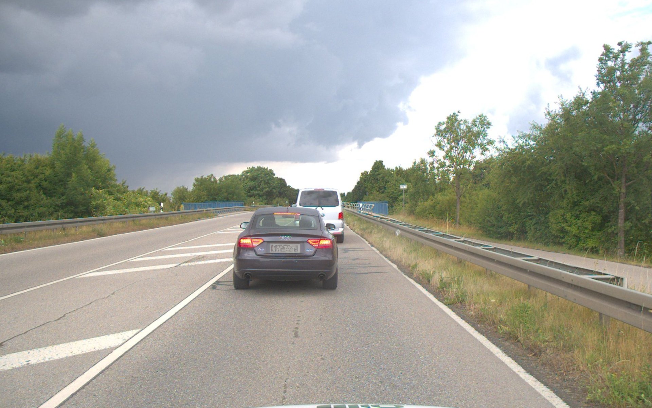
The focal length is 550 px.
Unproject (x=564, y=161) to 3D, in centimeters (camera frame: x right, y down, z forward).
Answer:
(768, -123, 1802)

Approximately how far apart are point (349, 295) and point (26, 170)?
2472cm

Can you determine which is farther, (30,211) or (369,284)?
(30,211)

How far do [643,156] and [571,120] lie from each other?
7.60 ft

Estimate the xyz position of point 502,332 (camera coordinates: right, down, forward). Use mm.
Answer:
(1965, 1436, 6291)

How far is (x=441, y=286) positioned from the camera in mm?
9320

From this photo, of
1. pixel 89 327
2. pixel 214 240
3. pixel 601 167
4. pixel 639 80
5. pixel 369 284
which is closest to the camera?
pixel 89 327

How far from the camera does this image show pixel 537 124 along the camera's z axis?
2045 centimetres

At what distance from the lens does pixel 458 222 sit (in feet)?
104

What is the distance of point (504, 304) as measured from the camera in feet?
24.3

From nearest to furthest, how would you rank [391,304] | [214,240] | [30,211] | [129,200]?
[391,304]
[214,240]
[30,211]
[129,200]

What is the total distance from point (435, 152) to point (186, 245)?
724 inches

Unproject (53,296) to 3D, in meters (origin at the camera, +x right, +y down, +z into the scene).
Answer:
(-4.47, 1.46, 8.81)

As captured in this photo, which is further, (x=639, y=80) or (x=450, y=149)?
(x=450, y=149)

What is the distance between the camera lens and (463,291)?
8.31 meters

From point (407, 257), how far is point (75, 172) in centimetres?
2223

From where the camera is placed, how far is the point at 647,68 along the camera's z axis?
15525mm

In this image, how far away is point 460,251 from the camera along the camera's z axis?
34.9 ft

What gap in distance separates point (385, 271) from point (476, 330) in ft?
18.5

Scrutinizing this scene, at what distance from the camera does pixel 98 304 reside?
811cm

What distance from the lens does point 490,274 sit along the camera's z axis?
9655 millimetres

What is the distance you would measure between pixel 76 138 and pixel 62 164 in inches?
59.0

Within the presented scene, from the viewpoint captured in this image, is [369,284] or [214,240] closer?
[369,284]
